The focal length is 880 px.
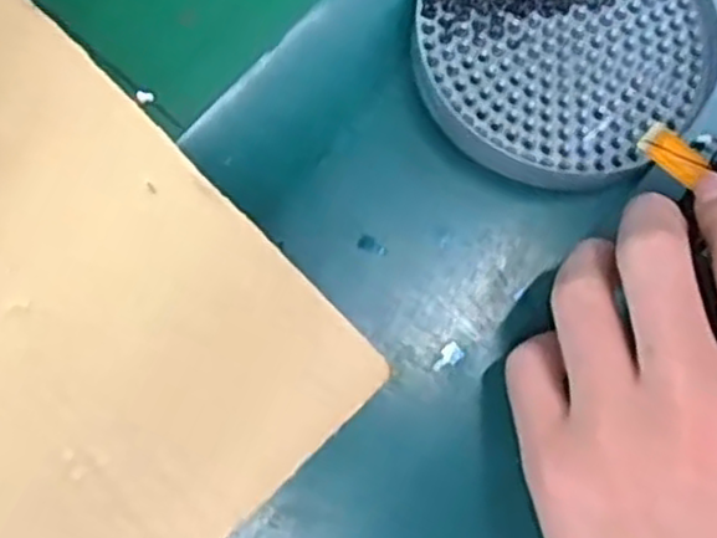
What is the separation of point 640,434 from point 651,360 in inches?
0.82

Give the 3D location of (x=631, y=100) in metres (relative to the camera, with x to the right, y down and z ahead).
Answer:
(0.103, -0.064, 0.331)

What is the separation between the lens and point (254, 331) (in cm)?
26.2

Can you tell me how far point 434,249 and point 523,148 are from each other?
5.0 cm

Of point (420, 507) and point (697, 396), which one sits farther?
point (420, 507)

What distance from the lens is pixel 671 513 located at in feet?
0.82

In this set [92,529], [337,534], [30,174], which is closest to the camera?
[92,529]

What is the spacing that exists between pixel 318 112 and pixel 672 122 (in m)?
0.13

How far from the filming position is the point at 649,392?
0.847ft

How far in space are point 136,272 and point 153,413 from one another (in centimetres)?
4.3

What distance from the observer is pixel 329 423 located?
10.01 inches

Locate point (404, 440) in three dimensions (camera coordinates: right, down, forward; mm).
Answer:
(16, 58, 308)

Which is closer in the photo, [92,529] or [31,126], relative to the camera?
[92,529]

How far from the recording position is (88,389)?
256 mm

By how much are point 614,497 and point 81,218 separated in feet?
0.58

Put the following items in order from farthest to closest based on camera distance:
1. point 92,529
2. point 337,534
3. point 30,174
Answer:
point 337,534
point 30,174
point 92,529

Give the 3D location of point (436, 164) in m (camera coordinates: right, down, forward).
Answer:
(0.029, -0.039, 0.332)

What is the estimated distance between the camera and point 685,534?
0.25 metres

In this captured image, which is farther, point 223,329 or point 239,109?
point 239,109

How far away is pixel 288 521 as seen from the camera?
30.2cm

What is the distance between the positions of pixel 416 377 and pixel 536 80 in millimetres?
120

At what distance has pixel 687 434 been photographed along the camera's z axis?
9.94 inches

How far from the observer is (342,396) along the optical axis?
0.26 metres
